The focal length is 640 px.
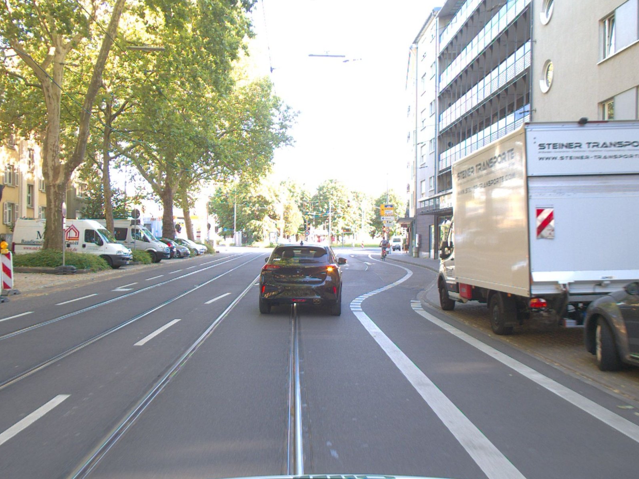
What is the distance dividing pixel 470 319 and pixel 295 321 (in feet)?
11.9

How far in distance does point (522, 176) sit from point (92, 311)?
8860 mm

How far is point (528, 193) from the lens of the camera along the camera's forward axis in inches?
368

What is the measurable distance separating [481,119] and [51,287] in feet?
101

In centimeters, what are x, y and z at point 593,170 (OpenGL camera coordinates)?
(394, 95, -933)

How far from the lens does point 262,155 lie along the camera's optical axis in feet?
199

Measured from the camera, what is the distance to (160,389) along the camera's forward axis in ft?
21.8

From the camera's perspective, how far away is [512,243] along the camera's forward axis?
33.2 ft

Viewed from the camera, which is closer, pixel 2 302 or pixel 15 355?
pixel 15 355

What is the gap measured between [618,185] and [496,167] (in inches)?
79.5

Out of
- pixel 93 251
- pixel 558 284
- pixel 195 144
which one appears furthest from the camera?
pixel 195 144

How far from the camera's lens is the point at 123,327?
11034 mm

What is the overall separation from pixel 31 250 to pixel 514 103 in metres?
26.9

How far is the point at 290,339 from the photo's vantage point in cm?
985

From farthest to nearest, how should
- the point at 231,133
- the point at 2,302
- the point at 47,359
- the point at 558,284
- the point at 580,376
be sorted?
the point at 231,133 > the point at 2,302 > the point at 558,284 > the point at 47,359 > the point at 580,376

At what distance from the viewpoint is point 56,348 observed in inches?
350

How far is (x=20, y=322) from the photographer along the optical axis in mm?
11588

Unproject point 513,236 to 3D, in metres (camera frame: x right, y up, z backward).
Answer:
(3.00, 0.05, -10.04)

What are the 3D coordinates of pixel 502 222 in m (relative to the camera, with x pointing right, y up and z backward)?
(2.98, 0.27, -10.58)

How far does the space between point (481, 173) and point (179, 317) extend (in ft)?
20.5

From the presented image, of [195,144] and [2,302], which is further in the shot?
[195,144]

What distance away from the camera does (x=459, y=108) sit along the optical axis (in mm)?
41612

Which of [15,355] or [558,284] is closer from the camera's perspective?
[15,355]
